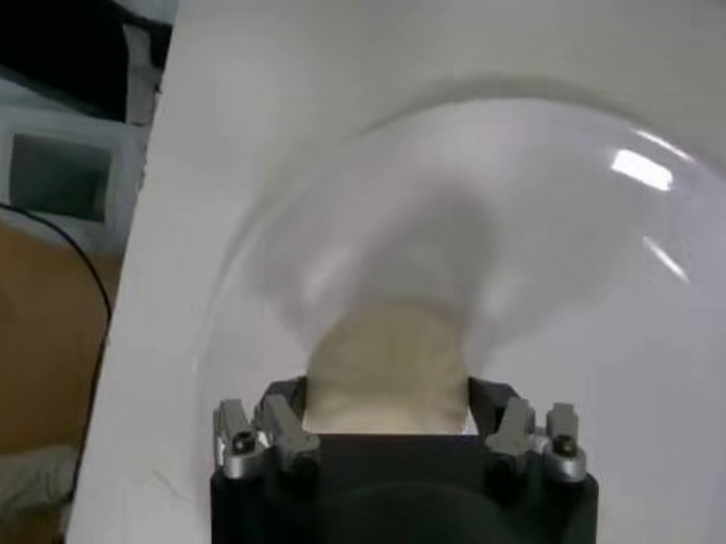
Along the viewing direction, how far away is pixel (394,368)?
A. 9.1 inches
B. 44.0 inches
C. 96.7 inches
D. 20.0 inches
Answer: A
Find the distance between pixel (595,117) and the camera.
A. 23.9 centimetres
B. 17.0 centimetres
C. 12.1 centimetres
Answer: A
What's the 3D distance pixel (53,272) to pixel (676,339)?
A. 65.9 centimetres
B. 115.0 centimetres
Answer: B
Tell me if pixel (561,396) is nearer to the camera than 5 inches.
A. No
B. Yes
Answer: A
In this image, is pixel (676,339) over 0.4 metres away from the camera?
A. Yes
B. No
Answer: B
